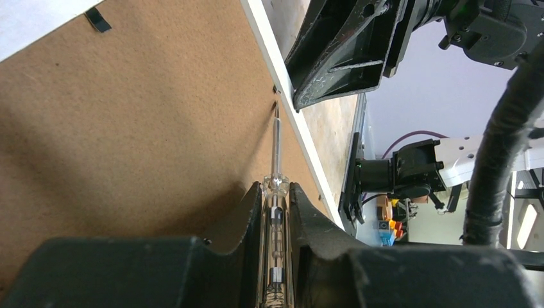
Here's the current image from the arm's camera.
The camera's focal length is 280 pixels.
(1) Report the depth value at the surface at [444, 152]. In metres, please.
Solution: 0.438 m.
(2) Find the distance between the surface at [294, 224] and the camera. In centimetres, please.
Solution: 10.2 cm.
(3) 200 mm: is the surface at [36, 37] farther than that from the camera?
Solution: No.
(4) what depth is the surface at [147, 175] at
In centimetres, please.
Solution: 11.4 cm.
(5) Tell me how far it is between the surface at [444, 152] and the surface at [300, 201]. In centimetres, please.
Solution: 41.2 cm.
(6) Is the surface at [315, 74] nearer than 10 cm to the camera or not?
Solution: No.
